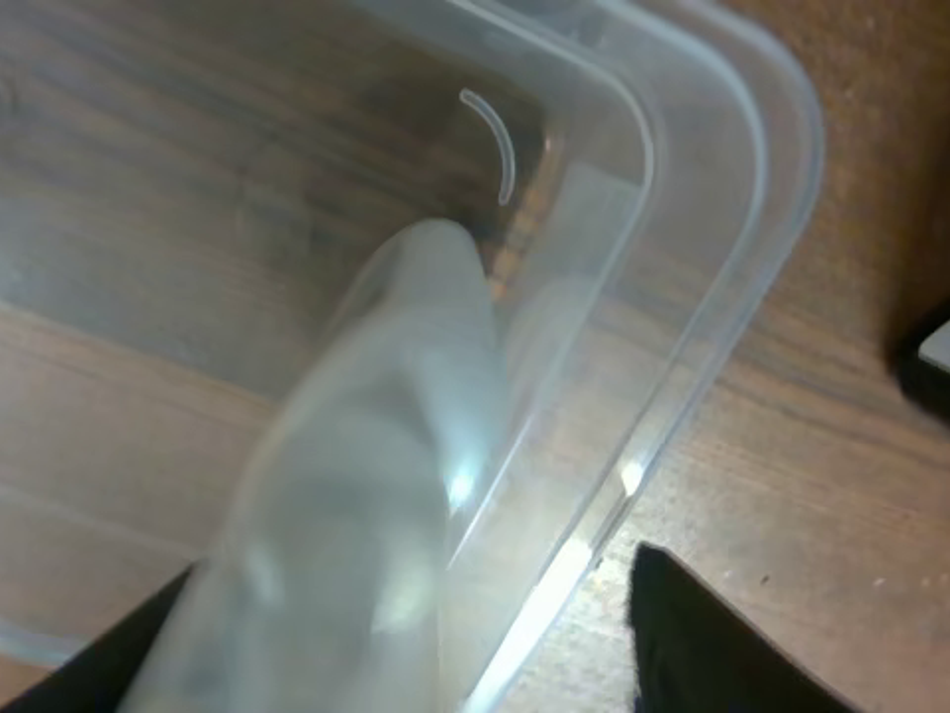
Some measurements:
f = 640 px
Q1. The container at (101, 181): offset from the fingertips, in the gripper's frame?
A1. left 8.6 cm, up 4.1 cm and forward 11.0 cm

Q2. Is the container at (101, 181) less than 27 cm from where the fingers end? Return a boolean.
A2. true

